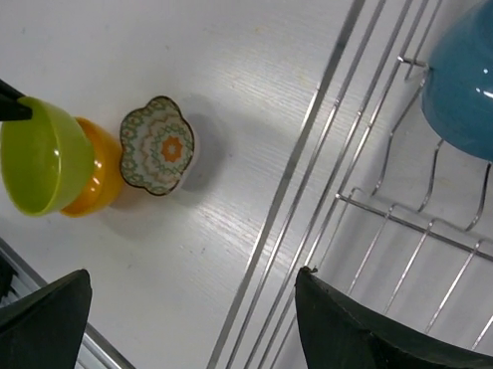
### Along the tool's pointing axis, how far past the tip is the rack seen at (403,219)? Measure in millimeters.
124

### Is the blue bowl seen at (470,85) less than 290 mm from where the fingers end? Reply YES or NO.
YES.

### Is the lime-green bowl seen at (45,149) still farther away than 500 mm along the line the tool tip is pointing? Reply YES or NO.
NO.

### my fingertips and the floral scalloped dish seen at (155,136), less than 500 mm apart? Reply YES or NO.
YES.

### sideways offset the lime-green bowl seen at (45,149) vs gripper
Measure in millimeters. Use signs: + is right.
-162

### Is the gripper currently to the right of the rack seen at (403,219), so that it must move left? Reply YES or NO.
NO.

